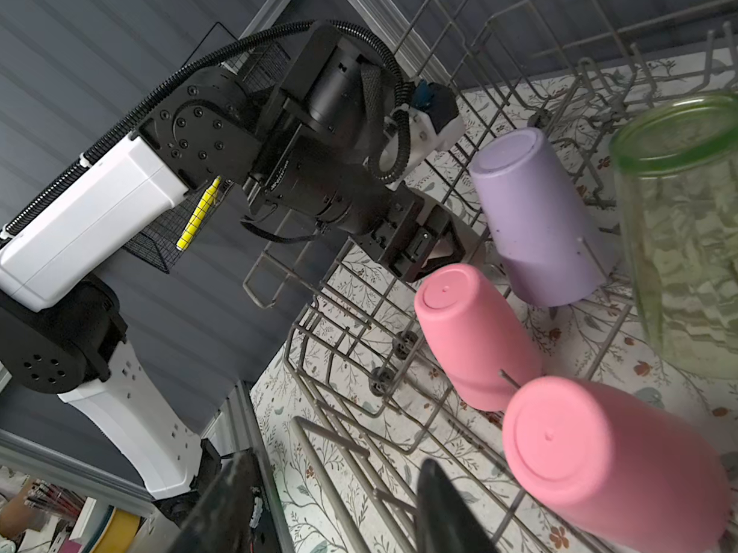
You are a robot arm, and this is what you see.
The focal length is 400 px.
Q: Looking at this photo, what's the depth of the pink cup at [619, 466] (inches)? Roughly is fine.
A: Roughly 7 inches from the viewpoint.
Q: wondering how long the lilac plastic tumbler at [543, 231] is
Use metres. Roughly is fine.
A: Roughly 0.14 metres at its longest.
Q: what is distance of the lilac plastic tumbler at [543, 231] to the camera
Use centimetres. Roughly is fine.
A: Somewhere near 31 centimetres.
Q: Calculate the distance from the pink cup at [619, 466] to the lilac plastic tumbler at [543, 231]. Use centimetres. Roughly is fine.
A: The distance is about 17 centimetres.
